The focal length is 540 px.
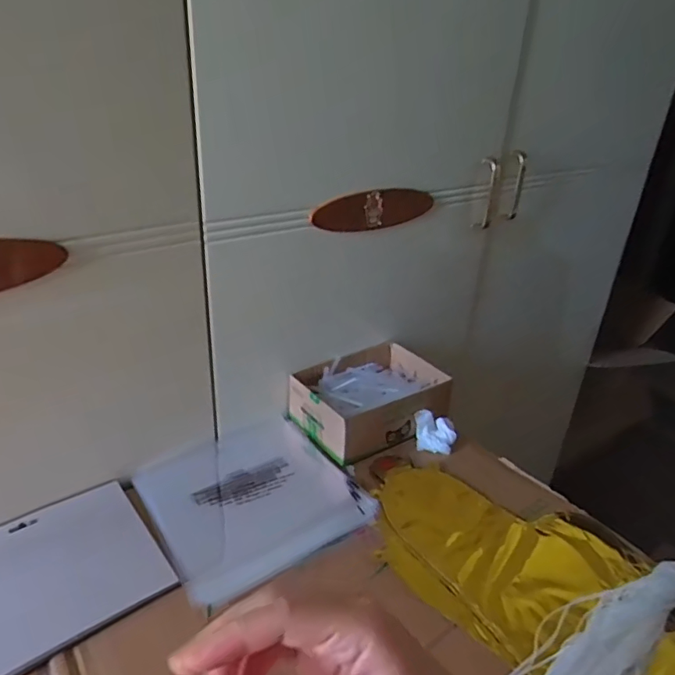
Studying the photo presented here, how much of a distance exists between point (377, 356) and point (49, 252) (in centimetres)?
48.5

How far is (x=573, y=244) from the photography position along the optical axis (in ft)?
4.330

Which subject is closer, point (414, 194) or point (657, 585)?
point (657, 585)

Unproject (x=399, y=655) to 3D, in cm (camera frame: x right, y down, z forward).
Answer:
(2.5, 12.9, 21.9)

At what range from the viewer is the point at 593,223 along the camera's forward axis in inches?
48.87

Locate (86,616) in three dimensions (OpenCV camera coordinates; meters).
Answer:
(-0.222, 0.247, 0.476)

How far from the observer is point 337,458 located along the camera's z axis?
660 millimetres

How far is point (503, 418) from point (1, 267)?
1.045 meters

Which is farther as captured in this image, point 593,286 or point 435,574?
point 593,286

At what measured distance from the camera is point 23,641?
0.454 metres

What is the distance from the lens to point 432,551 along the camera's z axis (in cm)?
55.2

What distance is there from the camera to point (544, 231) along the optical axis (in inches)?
54.16

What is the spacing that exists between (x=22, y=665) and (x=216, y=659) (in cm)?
34.8

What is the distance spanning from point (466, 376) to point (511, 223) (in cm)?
49.0

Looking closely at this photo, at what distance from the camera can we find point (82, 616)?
476mm

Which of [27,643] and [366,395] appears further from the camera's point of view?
[366,395]

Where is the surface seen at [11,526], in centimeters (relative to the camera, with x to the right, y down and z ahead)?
(-33.3, 19.3, 54.8)

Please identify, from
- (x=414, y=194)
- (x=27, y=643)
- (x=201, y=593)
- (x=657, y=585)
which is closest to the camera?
(x=27, y=643)

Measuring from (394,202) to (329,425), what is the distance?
0.305m

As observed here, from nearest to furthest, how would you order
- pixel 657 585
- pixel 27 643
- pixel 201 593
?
pixel 27 643 < pixel 657 585 < pixel 201 593

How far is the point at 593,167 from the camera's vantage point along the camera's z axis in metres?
1.227

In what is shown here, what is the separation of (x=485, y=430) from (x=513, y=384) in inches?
4.94

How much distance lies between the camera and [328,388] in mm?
721
